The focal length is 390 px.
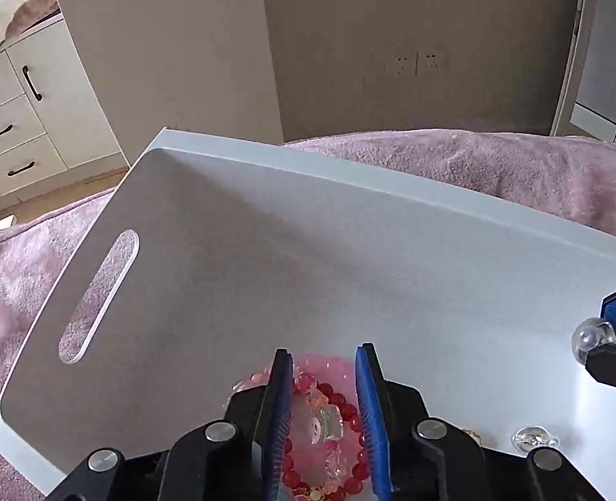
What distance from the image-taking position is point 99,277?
0.26 metres

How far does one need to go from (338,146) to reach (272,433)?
0.26 meters

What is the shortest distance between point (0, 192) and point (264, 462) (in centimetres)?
160.1

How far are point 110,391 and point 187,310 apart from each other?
75 mm

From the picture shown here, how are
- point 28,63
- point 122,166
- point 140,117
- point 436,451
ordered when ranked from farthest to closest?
point 122,166
point 28,63
point 140,117
point 436,451

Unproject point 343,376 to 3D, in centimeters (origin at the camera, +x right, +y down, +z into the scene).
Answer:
(2.0, 7.1, 20.8)

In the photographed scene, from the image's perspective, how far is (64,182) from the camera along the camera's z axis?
118.8cm

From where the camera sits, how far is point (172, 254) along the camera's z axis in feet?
0.74

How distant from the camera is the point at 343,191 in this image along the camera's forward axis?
16.7cm

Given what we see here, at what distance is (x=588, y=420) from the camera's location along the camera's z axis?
16.9 centimetres

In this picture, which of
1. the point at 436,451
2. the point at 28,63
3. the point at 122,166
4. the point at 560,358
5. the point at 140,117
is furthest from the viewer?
the point at 122,166

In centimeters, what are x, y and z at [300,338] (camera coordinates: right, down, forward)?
(-0.4, 5.4, 23.0)

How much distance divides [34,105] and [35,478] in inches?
48.70

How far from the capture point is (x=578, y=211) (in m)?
0.26

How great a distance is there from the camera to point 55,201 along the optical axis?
3.871ft

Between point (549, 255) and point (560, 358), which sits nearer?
point (549, 255)

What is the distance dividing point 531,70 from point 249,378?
1.16 m

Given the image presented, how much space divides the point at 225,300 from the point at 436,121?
3.262 feet

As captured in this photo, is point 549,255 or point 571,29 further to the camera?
point 571,29

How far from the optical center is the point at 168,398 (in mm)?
214

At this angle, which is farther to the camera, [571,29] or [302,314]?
[571,29]

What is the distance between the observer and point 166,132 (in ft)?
0.64

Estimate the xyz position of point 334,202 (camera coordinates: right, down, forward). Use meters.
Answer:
(0.012, -0.022, 0.175)
